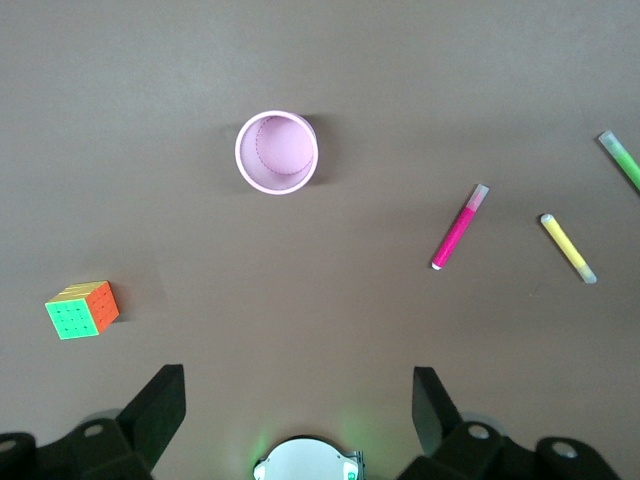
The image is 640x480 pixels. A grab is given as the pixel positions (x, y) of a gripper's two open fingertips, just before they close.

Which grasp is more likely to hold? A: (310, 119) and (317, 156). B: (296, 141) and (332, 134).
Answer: B

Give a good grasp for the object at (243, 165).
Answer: [[246, 113], [263, 132]]

